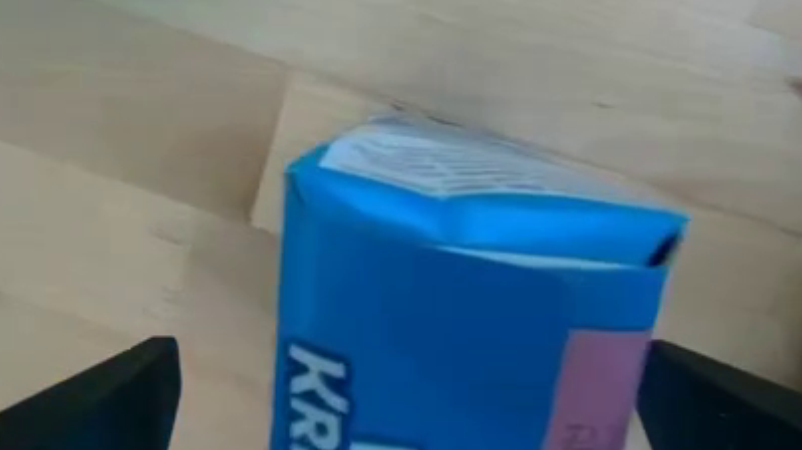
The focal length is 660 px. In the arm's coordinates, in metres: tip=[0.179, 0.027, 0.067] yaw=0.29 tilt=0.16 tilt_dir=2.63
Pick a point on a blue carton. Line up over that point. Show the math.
Blue carton: at (473, 272)
Going straight down, the gripper lands at: (415, 367)
Error right in the picture ≈ 0.005 m
Error up in the picture ≈ 0.028 m
Picture right, in the arm's axes = (cos(yaw), sin(yaw)) = (cos(0.29), sin(0.29)) = (0.958, 0.286)
Picture up, in the arm's axes = (-sin(yaw), cos(yaw)) = (-0.286, 0.958)
Move = error right × picture right + error up × picture up = 0.005 × (0.958, 0.286) + 0.028 × (-0.286, 0.958) = (-0.003, 0.028) m
New position = tip + move = (0.179, 0.027) + (-0.003, 0.028) = (0.176, 0.055) m
Distance to move = √((-0.003)² + 0.028²) = 0.028 m
Lined up to begin with (within 0.02 m)? 0.028 ≥ 0.02, so no
